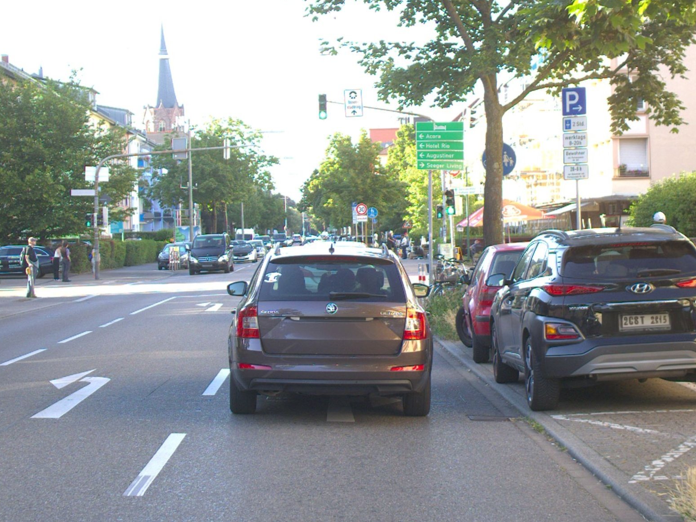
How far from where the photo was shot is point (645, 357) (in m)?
12.9

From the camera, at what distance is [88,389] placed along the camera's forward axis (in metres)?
15.2

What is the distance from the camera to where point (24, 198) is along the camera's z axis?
237 ft

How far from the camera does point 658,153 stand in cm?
6625

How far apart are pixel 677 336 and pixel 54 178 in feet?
200

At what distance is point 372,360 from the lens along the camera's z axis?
39.6ft

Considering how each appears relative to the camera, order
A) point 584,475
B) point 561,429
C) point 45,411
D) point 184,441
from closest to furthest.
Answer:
point 584,475 → point 184,441 → point 561,429 → point 45,411

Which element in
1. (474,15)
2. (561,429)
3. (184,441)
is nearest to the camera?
(184,441)

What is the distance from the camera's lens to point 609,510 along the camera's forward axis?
884 cm

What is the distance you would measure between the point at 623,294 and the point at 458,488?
3963 millimetres

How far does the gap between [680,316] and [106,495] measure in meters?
5.69

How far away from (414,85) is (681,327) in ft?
44.8

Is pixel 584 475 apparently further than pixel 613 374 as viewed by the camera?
No

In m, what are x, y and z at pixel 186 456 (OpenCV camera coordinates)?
(-1.12, 1.35, 10.67)

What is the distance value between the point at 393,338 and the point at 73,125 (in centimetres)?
6294

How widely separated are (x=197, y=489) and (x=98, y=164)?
6722 cm

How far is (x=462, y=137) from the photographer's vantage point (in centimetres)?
3224

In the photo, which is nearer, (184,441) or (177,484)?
(177,484)

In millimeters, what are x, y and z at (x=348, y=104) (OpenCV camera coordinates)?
(19, -4999, 49362)

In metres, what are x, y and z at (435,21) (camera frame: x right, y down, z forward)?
(1.49, -4.05, 26.17)

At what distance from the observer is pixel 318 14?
82.0 feet

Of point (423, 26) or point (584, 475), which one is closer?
point (584, 475)

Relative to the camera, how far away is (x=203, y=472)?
33.2 ft
